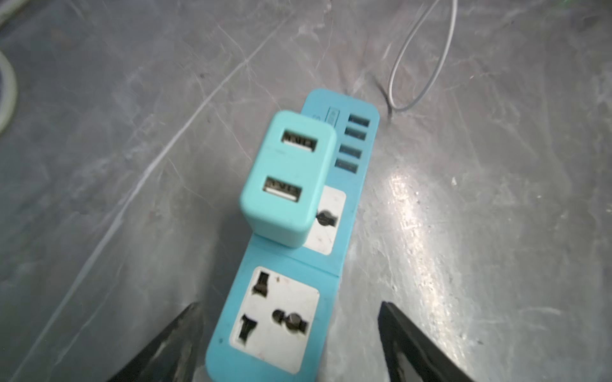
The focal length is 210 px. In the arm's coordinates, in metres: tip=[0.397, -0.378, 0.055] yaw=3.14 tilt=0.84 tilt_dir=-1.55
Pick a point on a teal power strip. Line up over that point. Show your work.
Teal power strip: pixel (300, 264)
Where the gripper would land: (295, 312)
Error right in the image ~ 0.002 m
Error up in the image ~ 0.018 m
Image right, in the arm's axes = (cos(yaw), sin(yaw)) = (cos(3.14), sin(3.14)) = (-1.000, 0.002)
Image up, in the arm's axes = (-sin(yaw), cos(yaw)) = (-0.002, -1.000)
Move = error right * image right + error up * image up = 0.002 * (-1.000, 0.002) + 0.018 * (-0.002, -1.000) = (-0.002, -0.018) m
Target = tip + move = (0.397, -0.378) + (-0.002, -0.018) = (0.395, -0.396) m
Distance to move = sqrt((-0.002)**2 + (-0.018)**2) = 0.018 m
Already lined up (within 0.02 m)? 0.018 < 0.02, so yes
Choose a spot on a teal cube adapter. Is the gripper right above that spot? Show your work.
Teal cube adapter: pixel (285, 180)
Where the gripper would land: (295, 312)
Error right in the image ~ -0.003 m
Error up in the image ~ 0.045 m
Image right, in the arm's axes = (cos(yaw), sin(yaw)) = (cos(3.14), sin(3.14)) = (-1.000, 0.002)
Image up, in the arm's axes = (-sin(yaw), cos(yaw)) = (-0.002, -1.000)
Move = error right * image right + error up * image up = -0.003 * (-1.000, 0.002) + 0.045 * (-0.002, -1.000) = (0.003, -0.045) m
Target = tip + move = (0.397, -0.378) + (0.003, -0.045) = (0.400, -0.423) m
Distance to move = sqrt(0.003**2 + (-0.045)**2) = 0.045 m
Lined up (within 0.02 m)? 0.045 >= 0.02, so no
